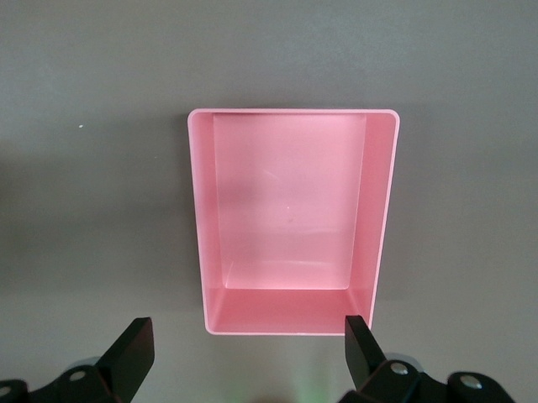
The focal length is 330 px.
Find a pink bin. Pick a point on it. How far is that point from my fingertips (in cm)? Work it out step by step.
Where the fingertips would meet: at (249, 321), depth: about 16.4 cm
Pink bin: at (292, 182), depth: about 49.4 cm
Forward = object depth - fingertip depth = 49.4 - 16.4 = 33.0 cm
Right of the fingertips: about 4.3 cm
Down from the fingertips: about -9.0 cm
Total distance = sqrt(forward^2 + right^2 + down^2) = sqrt(33.0^2 + 4.3^2 + (-9.0)^2) = 34.5 cm
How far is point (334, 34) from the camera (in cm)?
41.9
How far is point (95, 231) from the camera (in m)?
0.526
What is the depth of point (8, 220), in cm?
52.1
